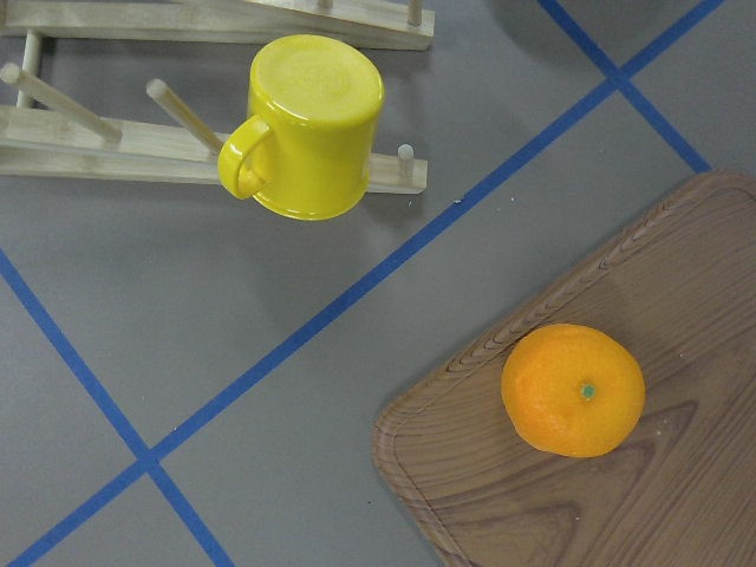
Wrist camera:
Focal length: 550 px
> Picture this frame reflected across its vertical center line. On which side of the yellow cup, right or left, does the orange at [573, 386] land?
left
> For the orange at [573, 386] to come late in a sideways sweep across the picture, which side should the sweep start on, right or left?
left
